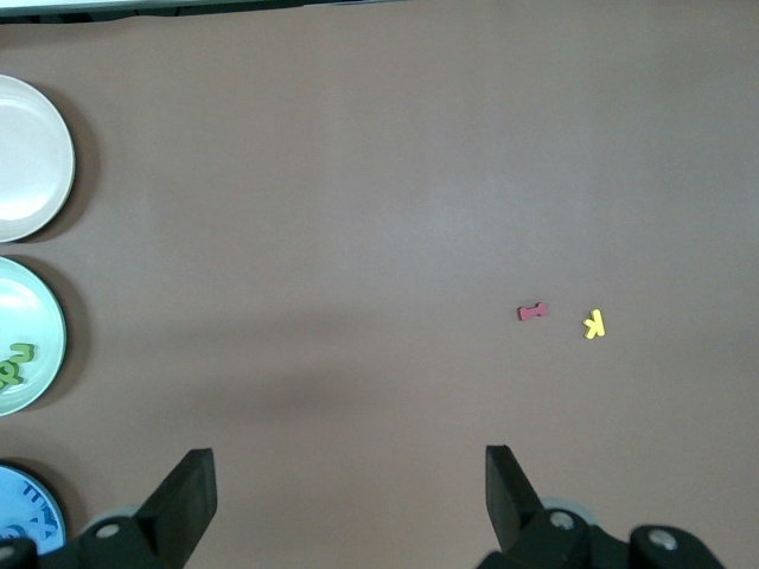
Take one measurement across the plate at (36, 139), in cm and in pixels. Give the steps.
Physical size ≈ 16.6 cm
Edges: (37, 90), (37, 229)
Apparent size = 229 - 90 = 139 px
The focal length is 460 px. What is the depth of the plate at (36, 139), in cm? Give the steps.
Depth = focal length * physical size / apparent size = 460 * 16.6 / 139 = 54.9 cm
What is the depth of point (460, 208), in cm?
56.3
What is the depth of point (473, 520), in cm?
57.9
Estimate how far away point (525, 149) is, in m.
0.559
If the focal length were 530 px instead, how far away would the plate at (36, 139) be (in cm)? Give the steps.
Depth = focal length * physical size / apparent size = 530 * 16.6 / 139 = 63.3 cm
